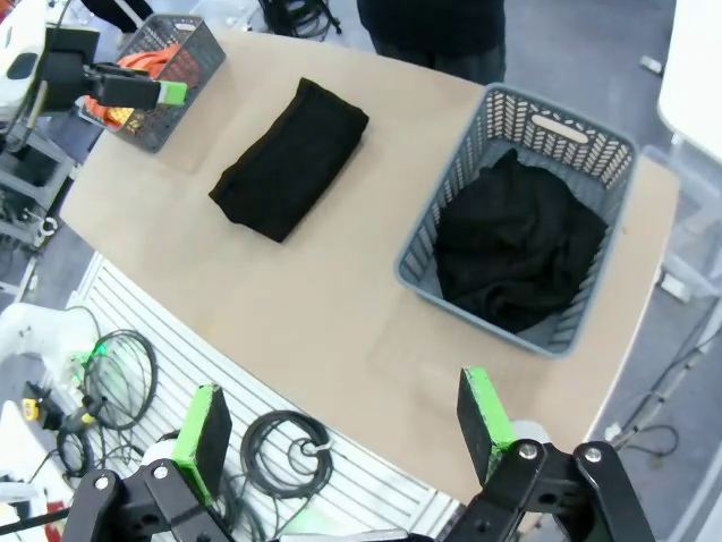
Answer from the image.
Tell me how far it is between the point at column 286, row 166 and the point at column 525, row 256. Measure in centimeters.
~38.9 centimeters
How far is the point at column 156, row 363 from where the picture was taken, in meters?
~0.830 meters
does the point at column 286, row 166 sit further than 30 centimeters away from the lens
yes
